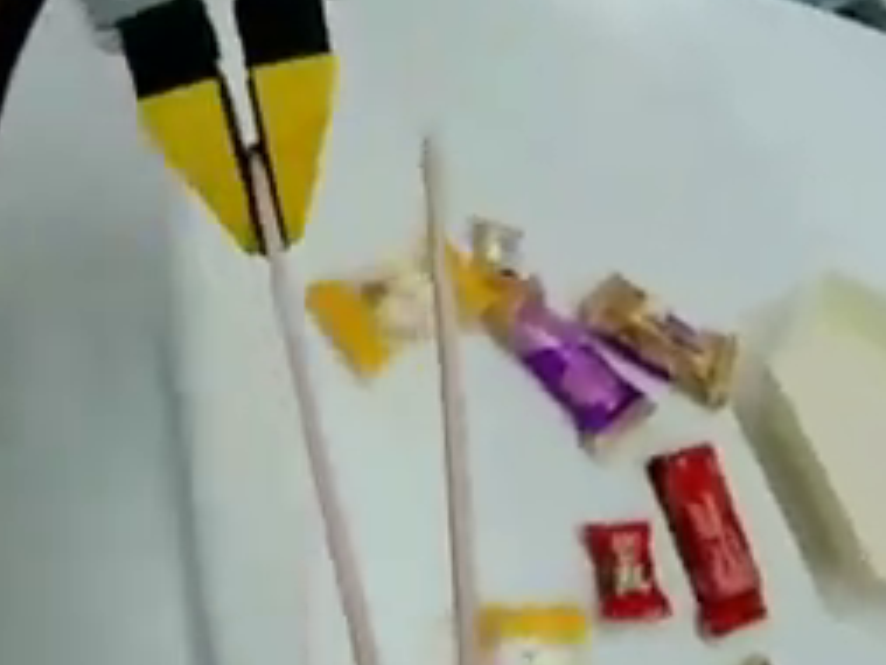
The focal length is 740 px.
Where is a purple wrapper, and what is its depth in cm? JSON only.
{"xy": [562, 355], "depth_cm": 32.1}
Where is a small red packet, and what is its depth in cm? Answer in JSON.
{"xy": [632, 596], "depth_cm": 26.8}
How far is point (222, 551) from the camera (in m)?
0.253
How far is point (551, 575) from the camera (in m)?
0.277
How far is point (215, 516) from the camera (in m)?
0.260
